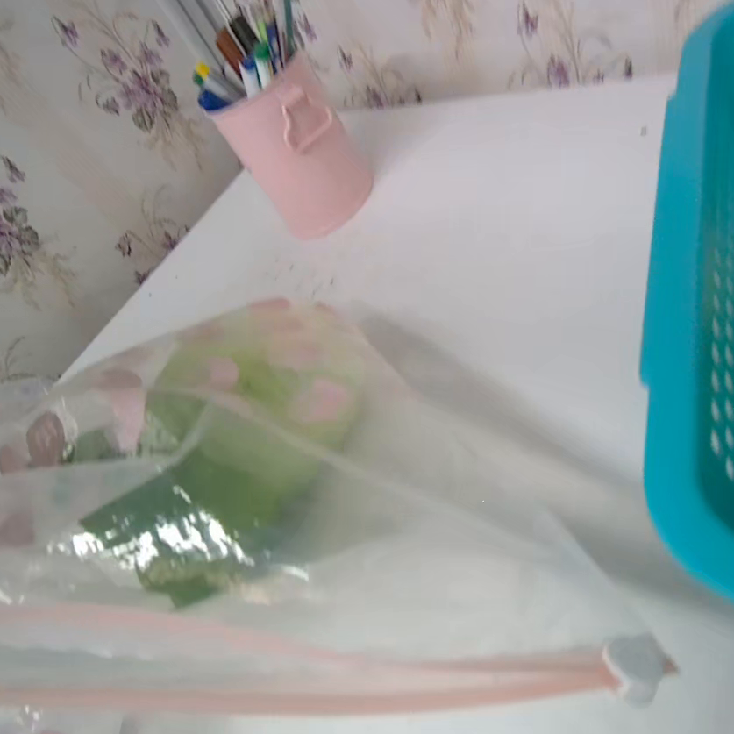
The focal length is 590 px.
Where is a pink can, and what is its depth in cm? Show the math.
Location: (282, 127)
Opposite edges: (257, 182), (342, 124)
Span in the image = sqrt((342 - 257)**2 + (182 - 124)**2) = 103 px
True span ~ 8.5 cm
Depth = focal length * true span / span in the image = 590 * 8.5 / 103 = 48.7 cm
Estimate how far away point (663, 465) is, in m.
0.156
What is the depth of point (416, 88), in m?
0.620
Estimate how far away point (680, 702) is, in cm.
21.8
